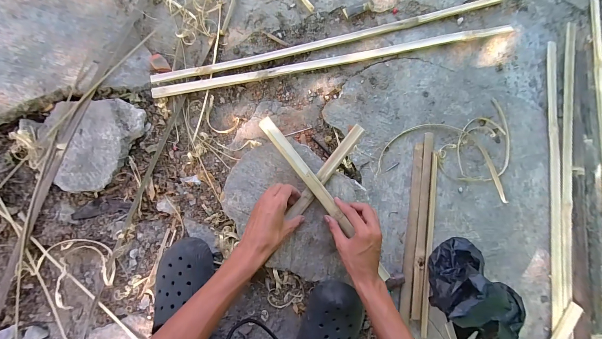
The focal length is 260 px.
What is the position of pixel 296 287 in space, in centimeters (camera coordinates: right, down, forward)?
(-1.0, 26.6, 57.7)

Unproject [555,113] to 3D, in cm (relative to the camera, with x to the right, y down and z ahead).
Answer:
(64.2, -14.1, 64.9)

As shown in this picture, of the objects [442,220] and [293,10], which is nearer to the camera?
[442,220]

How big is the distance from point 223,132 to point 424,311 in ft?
1.96

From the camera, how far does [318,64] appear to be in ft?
2.07

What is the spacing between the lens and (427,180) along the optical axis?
1.949 feet

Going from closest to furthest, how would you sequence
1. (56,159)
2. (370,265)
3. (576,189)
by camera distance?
1. (370,265)
2. (56,159)
3. (576,189)

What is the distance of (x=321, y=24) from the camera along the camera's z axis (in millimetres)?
660

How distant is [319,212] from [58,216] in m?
0.56

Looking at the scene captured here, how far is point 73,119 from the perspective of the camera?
0.56m

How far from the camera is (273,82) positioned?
2.066ft

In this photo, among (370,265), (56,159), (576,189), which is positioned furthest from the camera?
(576,189)

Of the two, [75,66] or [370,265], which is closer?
[370,265]

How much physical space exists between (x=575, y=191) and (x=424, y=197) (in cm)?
37.7

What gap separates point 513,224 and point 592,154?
280 millimetres

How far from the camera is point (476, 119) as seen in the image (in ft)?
2.06

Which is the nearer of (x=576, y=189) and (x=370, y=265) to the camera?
(x=370, y=265)

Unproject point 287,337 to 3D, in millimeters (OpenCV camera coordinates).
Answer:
(-31, 376, 575)

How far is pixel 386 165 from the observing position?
0.61 meters

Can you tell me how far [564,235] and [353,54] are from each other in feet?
2.18

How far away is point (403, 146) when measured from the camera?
0.61 meters

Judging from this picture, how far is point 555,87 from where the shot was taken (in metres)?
0.66

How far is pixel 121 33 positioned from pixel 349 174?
639mm
